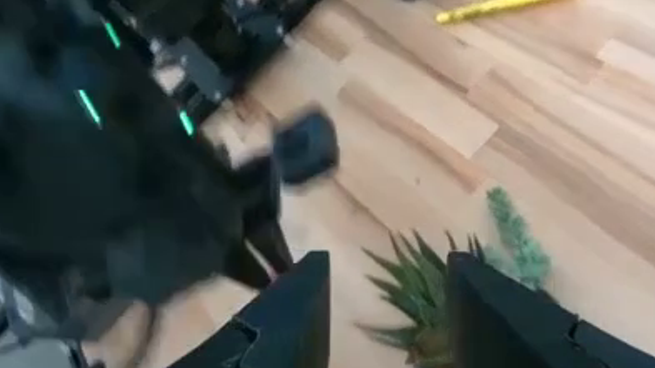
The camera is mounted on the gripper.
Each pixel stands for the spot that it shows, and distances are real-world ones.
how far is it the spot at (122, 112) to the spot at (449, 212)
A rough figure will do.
30cm
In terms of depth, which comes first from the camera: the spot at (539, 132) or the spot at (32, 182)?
the spot at (32, 182)
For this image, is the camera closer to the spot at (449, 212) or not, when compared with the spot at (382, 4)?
yes
